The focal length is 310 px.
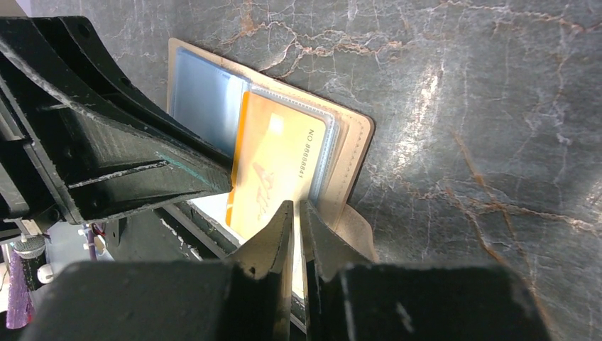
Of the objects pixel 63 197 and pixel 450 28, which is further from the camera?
pixel 63 197

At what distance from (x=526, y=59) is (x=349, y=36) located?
6.4cm

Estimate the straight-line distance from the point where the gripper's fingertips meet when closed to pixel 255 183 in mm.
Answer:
32

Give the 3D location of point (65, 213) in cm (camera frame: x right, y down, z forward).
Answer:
(-12.3, 2.2, 15.9)

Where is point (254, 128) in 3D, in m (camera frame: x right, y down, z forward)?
(-0.024, -0.023, 0.166)

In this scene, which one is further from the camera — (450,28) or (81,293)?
(450,28)

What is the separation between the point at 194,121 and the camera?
0.677 ft

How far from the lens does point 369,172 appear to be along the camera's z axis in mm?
132

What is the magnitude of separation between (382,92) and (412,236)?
0.060 meters

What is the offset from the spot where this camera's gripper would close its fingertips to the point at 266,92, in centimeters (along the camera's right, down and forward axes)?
(-1.6, -5.8, 1.0)

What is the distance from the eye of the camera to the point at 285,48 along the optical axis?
15.1 cm

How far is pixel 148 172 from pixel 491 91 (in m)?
0.158

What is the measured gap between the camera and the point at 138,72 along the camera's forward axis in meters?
0.256

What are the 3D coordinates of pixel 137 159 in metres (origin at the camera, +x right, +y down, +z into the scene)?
(-0.084, -0.006, 0.158)

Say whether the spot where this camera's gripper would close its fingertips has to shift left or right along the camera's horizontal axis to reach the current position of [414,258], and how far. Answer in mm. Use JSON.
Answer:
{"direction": "right", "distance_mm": 49}

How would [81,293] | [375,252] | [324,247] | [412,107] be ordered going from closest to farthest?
[81,293], [324,247], [412,107], [375,252]

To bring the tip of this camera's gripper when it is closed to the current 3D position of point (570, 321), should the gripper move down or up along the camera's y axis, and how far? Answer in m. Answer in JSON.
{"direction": "down", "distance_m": 0.030}

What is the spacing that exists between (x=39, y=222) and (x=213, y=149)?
9.1 centimetres

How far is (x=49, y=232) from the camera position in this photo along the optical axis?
1.974 ft

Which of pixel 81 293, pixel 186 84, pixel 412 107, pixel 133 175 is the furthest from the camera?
pixel 186 84

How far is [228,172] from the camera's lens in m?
0.171

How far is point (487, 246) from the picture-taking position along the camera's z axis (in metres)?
0.107

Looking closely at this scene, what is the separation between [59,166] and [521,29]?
0.196m

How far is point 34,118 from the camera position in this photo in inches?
5.41

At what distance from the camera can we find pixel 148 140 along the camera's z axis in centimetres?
15.2

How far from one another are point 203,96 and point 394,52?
125 millimetres
